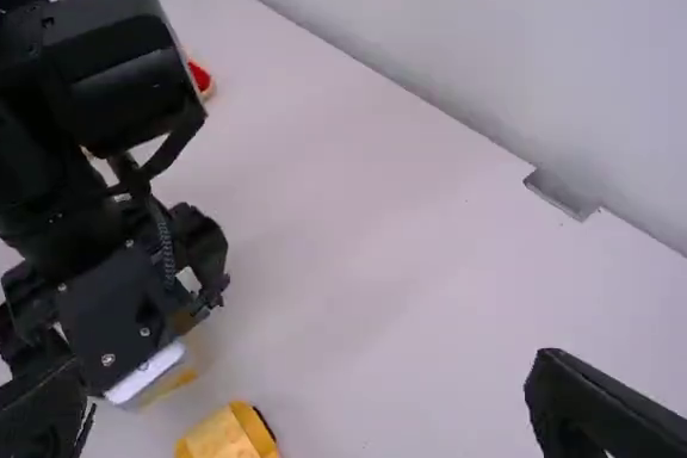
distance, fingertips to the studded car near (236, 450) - 21.1 cm
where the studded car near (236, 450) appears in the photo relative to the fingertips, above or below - below
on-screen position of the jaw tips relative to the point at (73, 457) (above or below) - above
